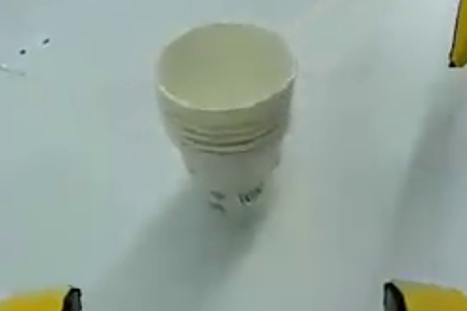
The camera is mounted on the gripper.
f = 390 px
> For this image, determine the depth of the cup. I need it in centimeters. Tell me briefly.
Approximately 22.0 centimetres.
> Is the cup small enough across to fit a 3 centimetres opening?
no
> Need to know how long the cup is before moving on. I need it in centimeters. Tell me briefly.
Estimated 11.9 centimetres.
